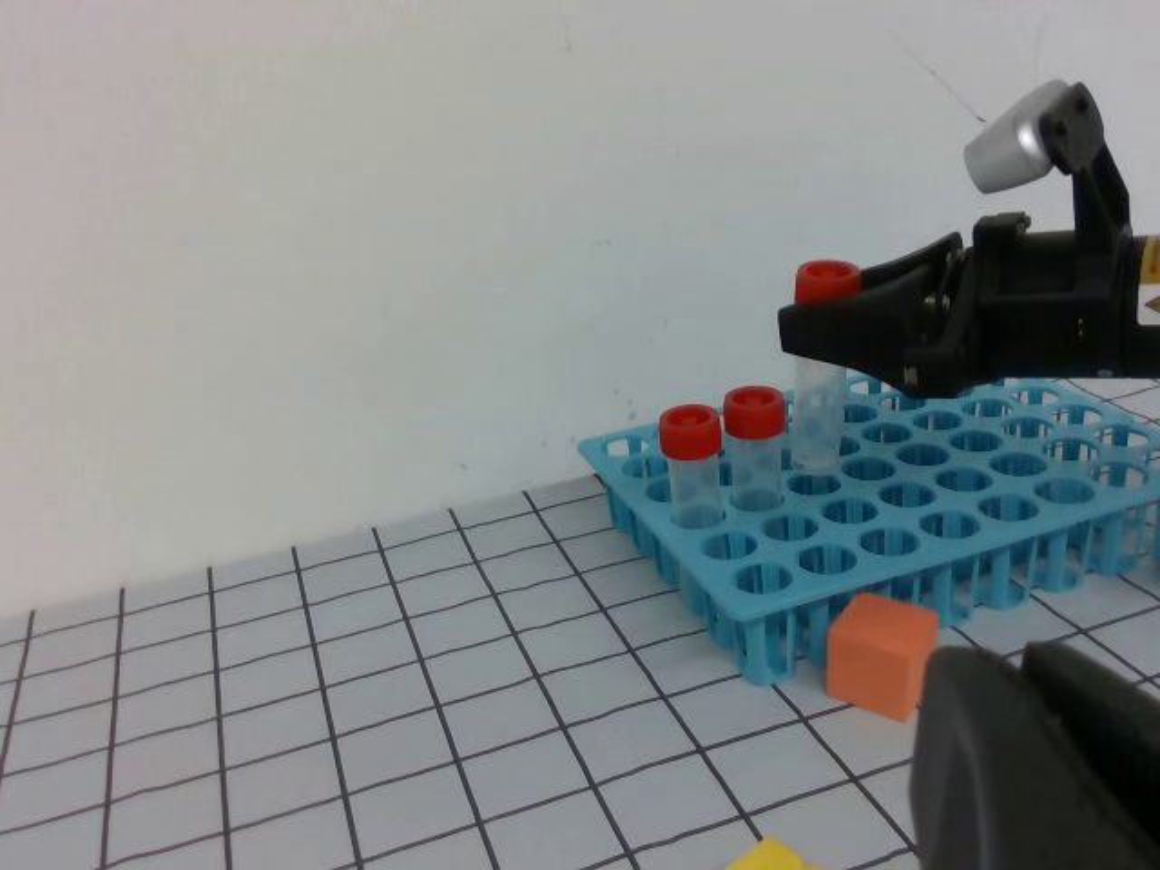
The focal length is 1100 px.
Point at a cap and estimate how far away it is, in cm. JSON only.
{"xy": [691, 426], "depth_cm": 51.5}
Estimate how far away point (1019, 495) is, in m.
0.54
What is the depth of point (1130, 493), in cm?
52.9
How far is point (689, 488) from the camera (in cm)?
53.3
